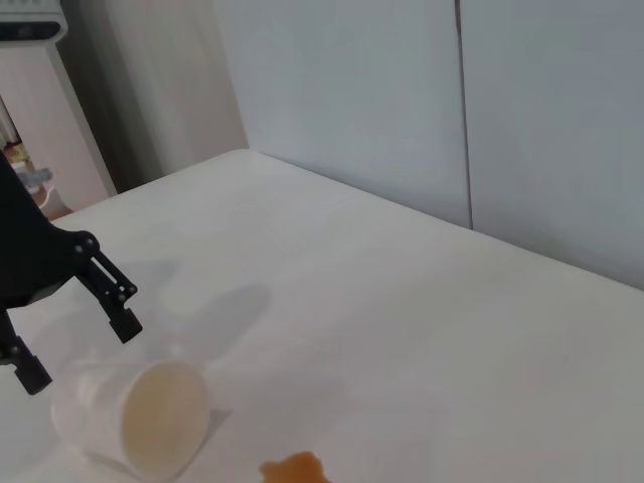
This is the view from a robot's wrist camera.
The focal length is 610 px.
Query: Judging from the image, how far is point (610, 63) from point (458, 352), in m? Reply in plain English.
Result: distance from point (610, 63) to point (458, 352) is roughly 0.23 m
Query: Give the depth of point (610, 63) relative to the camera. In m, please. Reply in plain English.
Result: Point (610, 63) lies at roughly 0.42 m from the camera.
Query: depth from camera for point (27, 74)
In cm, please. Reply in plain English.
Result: The depth of point (27, 74) is 182 cm.
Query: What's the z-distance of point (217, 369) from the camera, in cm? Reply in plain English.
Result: Point (217, 369) sits 47 cm from the camera.
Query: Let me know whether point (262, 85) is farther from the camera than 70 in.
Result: no
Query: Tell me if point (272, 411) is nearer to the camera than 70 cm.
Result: yes
